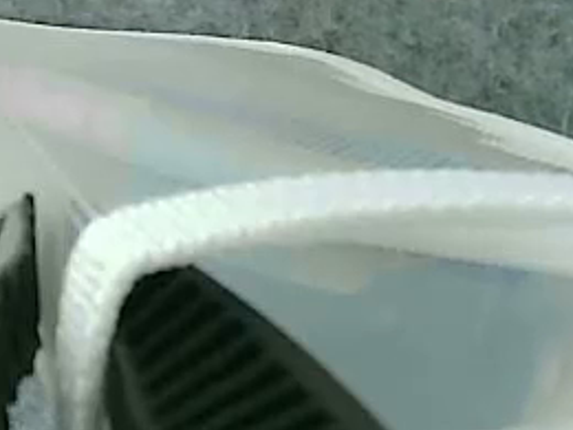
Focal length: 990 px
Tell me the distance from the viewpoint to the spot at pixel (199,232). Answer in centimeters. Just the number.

11.6

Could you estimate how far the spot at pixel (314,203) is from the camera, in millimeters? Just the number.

122

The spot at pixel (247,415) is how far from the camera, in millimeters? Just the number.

100

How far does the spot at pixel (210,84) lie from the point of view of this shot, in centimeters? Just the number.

28.1

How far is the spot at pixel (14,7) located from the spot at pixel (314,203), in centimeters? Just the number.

19.9

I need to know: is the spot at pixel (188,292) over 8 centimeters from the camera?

yes

